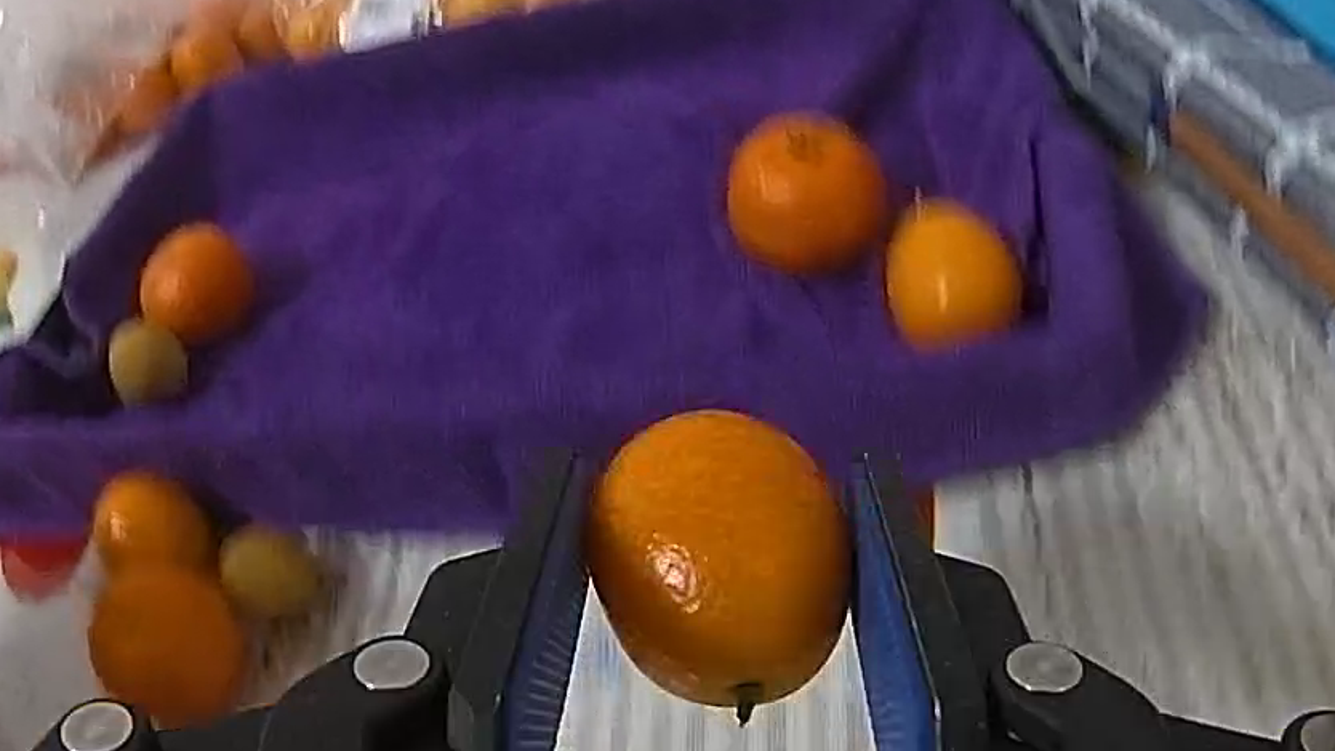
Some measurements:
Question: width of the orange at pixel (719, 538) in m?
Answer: 0.029 metres.

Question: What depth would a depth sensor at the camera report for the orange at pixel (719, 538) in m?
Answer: 0.102 metres.

